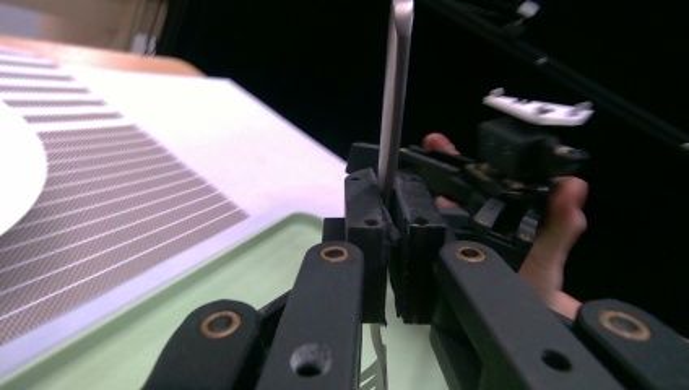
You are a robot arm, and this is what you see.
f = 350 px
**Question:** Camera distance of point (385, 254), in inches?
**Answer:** 3.2 in

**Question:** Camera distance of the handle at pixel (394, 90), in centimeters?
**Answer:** 8.5 cm

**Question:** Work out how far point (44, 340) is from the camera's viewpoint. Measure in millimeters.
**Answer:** 162 mm

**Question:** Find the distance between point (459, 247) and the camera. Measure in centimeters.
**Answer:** 7.6 cm

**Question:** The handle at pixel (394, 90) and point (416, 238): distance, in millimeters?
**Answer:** 36 mm

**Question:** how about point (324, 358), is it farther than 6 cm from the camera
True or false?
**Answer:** false

